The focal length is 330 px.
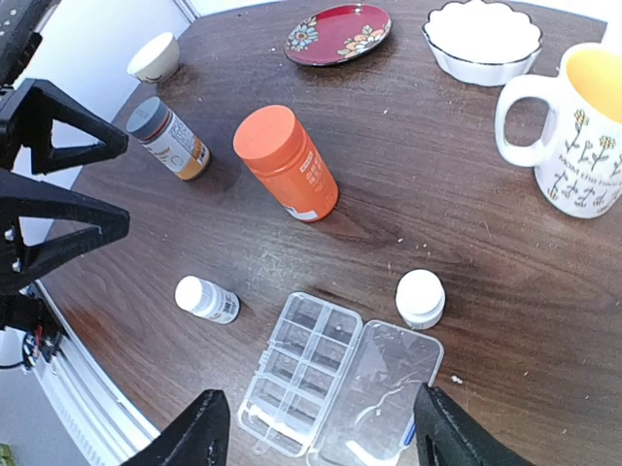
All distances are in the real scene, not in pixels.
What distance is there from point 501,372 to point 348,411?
121 mm

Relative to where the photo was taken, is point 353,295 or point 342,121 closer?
point 353,295

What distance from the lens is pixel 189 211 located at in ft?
1.248

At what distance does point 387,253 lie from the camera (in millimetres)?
276

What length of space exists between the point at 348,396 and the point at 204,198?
0.272m

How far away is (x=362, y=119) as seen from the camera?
1.132 ft

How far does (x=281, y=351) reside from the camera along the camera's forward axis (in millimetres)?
265

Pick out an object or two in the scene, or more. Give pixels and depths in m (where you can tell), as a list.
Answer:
- red plate (338, 32): 0.423 m
- clear pill box (296, 374)

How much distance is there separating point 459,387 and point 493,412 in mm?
34

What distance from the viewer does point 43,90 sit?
143mm

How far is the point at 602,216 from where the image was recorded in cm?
21.5

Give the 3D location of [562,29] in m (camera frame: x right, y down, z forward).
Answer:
(0.340, -0.277, 0.306)

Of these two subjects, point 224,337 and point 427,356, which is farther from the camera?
point 224,337

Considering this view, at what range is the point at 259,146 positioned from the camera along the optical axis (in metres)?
0.228

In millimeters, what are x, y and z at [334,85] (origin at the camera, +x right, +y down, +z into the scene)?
(24, -180, 384)

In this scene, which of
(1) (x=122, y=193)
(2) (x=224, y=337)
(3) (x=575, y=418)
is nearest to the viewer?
(3) (x=575, y=418)

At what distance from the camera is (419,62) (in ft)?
1.165

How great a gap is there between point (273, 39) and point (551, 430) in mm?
619
